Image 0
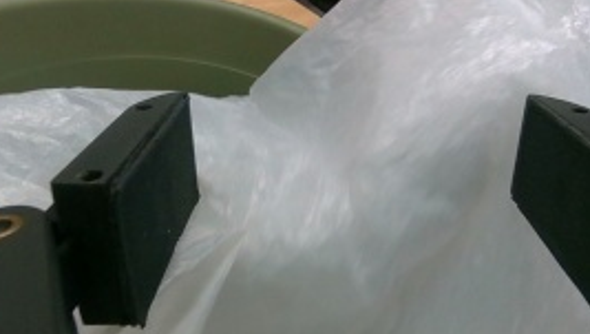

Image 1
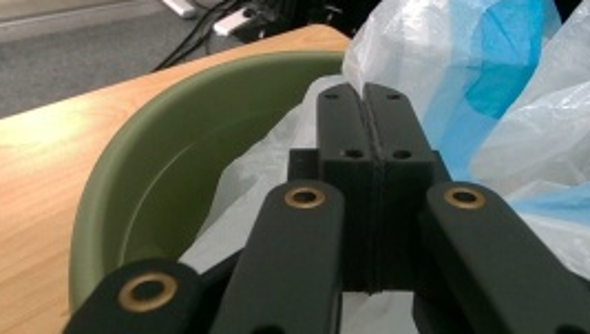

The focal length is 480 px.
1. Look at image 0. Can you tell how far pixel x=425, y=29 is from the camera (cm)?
13.4
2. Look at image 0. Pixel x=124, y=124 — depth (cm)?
9.4
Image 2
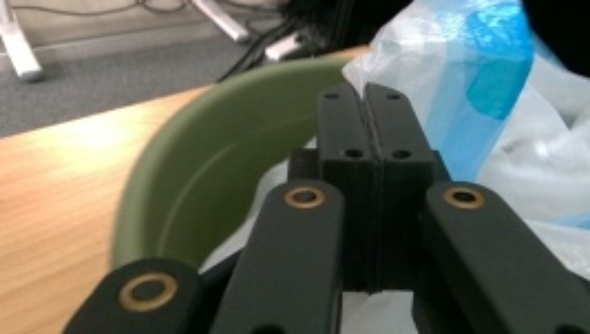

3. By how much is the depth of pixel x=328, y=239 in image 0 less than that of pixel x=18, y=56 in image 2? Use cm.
140.1
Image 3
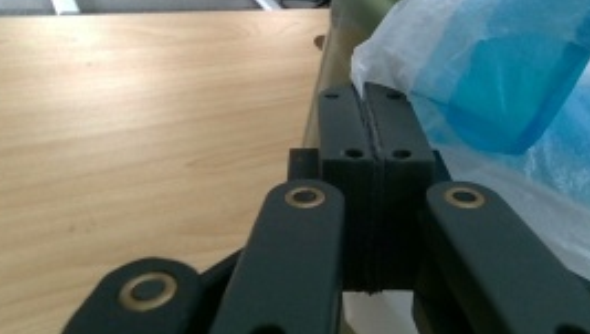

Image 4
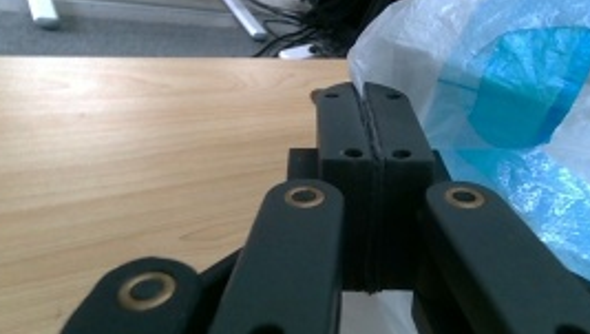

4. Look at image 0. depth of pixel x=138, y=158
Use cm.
8.2
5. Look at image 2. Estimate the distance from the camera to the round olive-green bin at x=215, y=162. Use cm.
21.8
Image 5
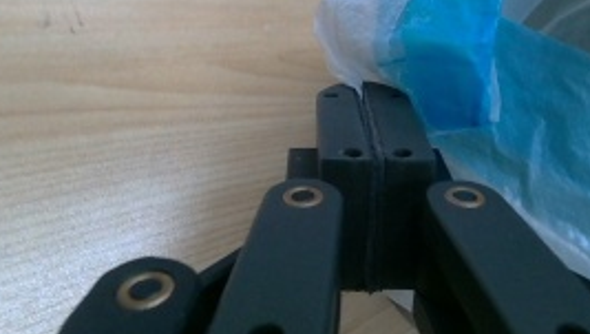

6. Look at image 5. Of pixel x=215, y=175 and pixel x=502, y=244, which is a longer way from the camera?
pixel x=215, y=175
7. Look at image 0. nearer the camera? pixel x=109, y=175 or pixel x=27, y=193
pixel x=109, y=175
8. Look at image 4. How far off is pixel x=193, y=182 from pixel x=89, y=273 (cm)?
10.3
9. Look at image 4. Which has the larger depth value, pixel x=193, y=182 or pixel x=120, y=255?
pixel x=193, y=182
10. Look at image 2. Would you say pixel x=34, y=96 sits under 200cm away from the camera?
yes
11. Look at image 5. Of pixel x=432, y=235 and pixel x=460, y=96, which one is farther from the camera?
pixel x=460, y=96
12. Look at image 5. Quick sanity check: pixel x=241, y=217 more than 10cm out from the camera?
yes
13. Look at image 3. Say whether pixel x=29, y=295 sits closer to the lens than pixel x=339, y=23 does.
no
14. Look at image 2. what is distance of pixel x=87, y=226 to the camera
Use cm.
38.9
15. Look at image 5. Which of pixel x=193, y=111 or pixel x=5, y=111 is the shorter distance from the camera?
pixel x=5, y=111
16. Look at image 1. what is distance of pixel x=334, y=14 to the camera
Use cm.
181.8
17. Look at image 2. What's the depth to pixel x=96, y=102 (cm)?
148.3
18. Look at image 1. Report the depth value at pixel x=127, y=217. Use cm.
18.1
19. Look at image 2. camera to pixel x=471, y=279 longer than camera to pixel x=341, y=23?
no
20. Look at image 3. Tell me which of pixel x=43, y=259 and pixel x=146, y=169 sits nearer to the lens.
pixel x=43, y=259
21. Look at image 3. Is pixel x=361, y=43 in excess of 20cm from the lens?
no
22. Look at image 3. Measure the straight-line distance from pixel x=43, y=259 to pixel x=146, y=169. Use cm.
8.7
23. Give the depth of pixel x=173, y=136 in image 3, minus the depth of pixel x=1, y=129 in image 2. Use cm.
-98.0
